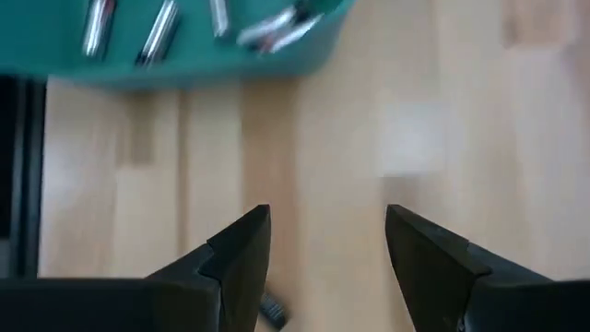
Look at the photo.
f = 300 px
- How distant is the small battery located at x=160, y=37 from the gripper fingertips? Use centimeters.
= 16.7
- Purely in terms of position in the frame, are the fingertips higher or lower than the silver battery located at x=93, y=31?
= lower
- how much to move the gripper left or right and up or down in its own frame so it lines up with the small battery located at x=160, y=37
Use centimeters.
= left by 10.2 and up by 6.7
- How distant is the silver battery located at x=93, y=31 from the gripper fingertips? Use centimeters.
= 20.5
